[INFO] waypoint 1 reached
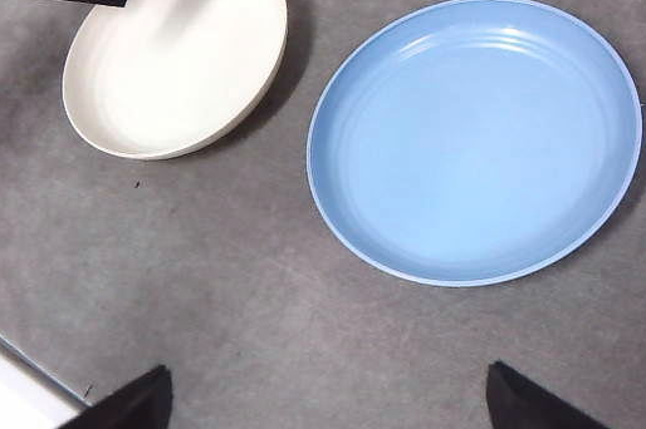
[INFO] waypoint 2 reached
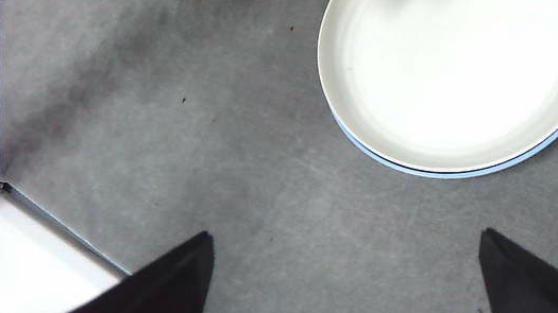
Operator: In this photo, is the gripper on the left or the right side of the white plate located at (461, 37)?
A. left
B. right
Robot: A
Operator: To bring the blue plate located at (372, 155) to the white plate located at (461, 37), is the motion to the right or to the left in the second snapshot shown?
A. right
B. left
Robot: A
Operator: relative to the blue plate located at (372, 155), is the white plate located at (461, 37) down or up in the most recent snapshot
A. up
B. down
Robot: A
